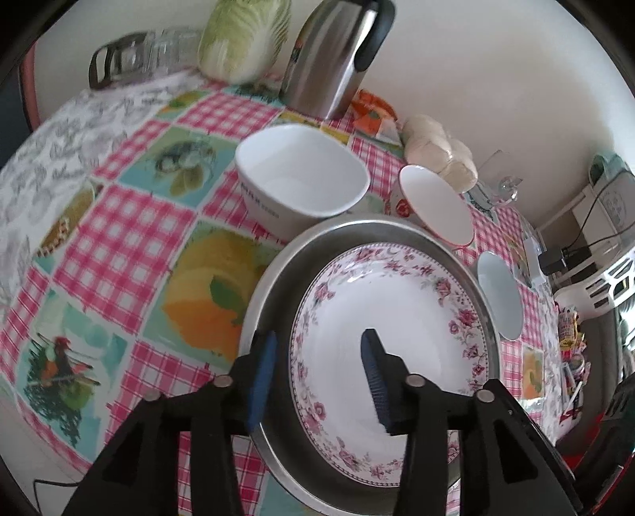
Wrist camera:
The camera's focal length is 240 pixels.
Depth-wise, the spot at [364, 293] exceeds the spot at [216, 414] by 124 millimeters.
The spot at [311, 343] appears at a camera distance of 149 millimeters.
Comparing the spot at [445, 142] and the spot at [254, 451], the more distant object is the spot at [445, 142].
A straight line from the spot at [366, 390] to the spot at [445, 142] would be 383 millimeters long.
The image puts the spot at [302, 387] at a depth of 127 millimeters.
The real-world distance between the spot at [254, 451] and the spot at [302, 387] is approximately 77 millimeters.
The depth at the spot at [366, 390] is 157 millimeters.
